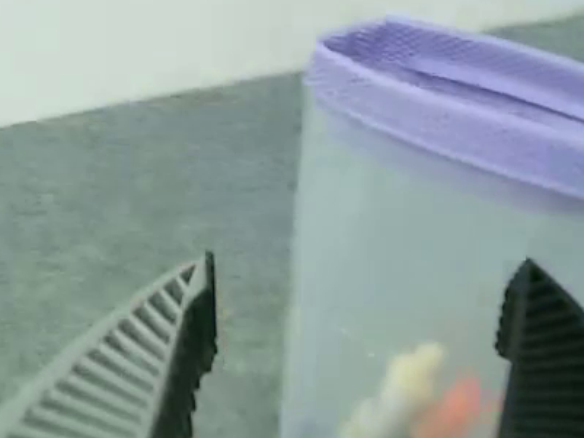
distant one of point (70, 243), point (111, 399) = point (70, 243)
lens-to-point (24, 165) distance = 0.454 m
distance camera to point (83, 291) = 0.367 m
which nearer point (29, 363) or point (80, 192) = point (29, 363)
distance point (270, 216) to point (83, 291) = 0.124 m
